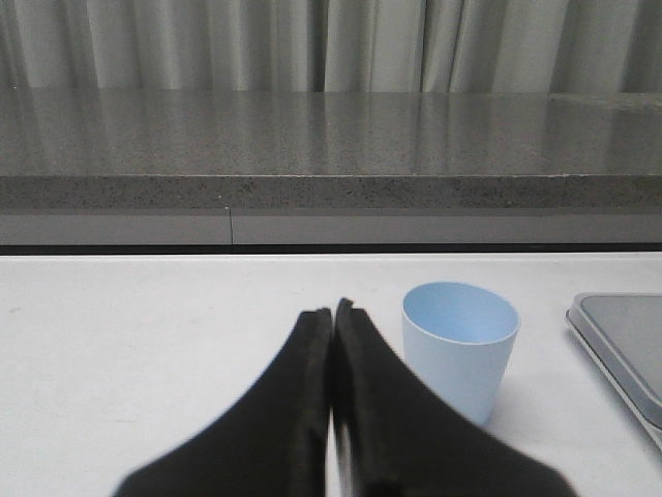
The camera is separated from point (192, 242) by 56 cm.
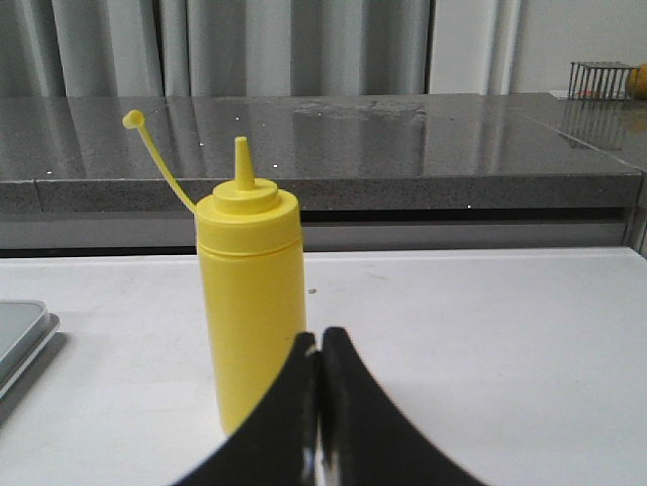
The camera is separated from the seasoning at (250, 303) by 28 cm.
